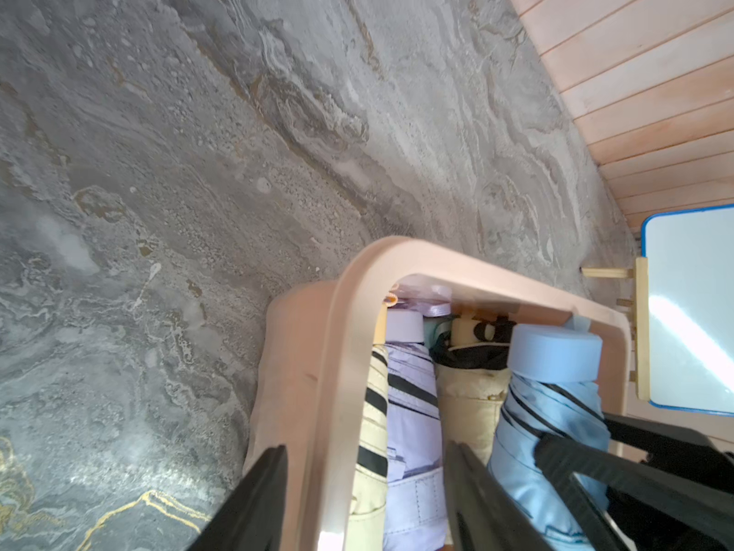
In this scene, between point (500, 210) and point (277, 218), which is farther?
point (500, 210)

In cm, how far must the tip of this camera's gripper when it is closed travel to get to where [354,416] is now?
1.4

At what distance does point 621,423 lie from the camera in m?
0.185

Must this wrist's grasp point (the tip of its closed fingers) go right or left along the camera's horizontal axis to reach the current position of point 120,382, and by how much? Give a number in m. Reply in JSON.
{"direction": "left", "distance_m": 0.141}

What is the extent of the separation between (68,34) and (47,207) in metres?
0.086

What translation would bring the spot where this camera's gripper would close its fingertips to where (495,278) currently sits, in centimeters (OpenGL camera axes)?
(6.3, 5.1, -5.8)

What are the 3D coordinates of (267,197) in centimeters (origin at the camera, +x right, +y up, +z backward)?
(-7.2, 5.2, -22.3)

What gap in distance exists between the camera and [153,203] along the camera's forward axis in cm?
18.4

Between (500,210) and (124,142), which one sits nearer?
(124,142)

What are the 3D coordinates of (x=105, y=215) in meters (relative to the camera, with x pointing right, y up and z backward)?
(-0.145, 0.031, -0.171)

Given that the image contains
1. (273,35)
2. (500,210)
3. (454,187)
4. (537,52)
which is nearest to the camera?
(273,35)

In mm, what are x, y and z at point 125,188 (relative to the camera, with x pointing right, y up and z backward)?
(-138, 47, -176)

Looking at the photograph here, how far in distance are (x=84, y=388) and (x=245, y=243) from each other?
115mm

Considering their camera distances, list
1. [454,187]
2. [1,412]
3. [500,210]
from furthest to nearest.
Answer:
[500,210], [454,187], [1,412]

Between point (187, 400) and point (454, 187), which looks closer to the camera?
point (187, 400)

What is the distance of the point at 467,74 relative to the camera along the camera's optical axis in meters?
0.355

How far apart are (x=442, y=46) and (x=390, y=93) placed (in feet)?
0.320

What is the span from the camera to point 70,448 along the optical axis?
16.2 centimetres

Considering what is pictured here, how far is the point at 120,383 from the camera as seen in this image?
0.175m

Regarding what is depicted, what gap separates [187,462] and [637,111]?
2.418ft

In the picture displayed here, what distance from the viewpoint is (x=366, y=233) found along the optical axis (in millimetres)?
273

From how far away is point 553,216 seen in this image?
48.1 centimetres

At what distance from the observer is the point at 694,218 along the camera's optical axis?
0.454 m

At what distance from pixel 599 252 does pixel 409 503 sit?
23.94 inches

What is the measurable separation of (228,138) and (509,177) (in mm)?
347

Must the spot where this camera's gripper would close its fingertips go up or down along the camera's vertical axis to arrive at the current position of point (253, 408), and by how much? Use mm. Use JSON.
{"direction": "down", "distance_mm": 36}

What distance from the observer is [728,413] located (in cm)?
46.0
